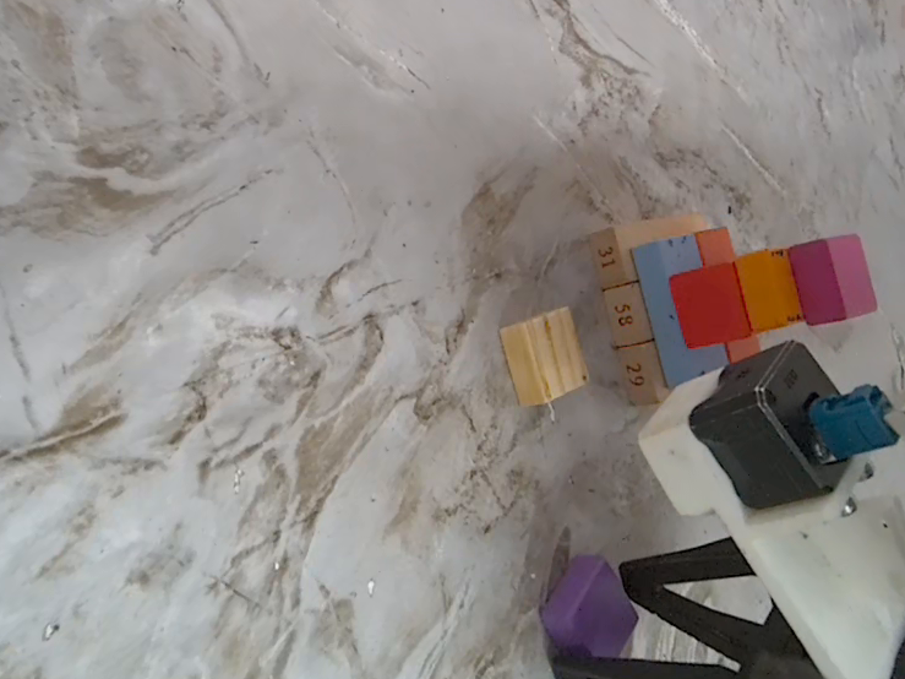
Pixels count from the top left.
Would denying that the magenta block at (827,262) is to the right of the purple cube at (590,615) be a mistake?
yes
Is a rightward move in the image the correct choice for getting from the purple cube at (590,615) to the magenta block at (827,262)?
yes
